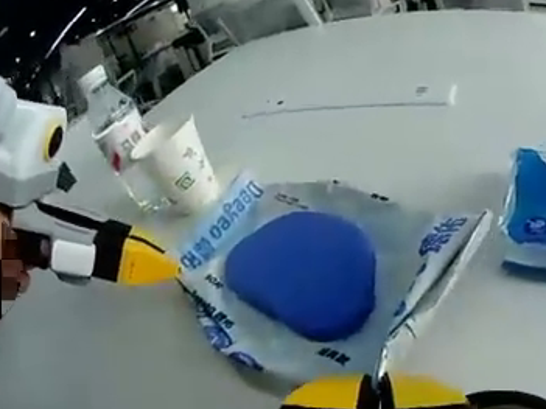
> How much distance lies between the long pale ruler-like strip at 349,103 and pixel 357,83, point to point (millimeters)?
69
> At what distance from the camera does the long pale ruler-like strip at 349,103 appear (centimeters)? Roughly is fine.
41
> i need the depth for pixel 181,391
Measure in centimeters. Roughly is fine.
20
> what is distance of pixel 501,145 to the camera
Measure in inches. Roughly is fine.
10
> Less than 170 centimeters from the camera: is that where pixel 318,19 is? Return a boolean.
True
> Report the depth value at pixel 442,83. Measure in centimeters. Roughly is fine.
37
